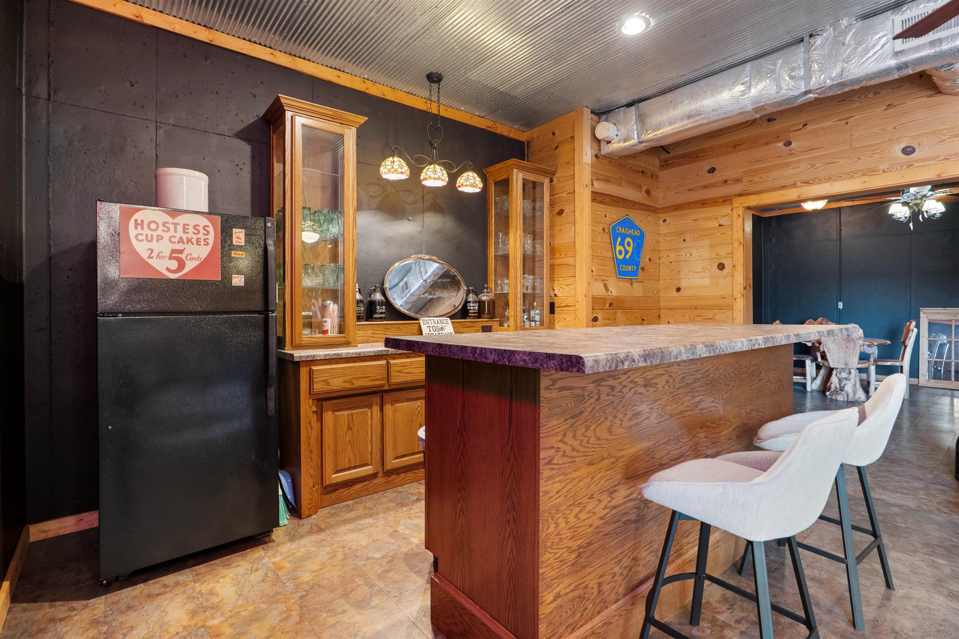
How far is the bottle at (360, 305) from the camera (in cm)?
312.3
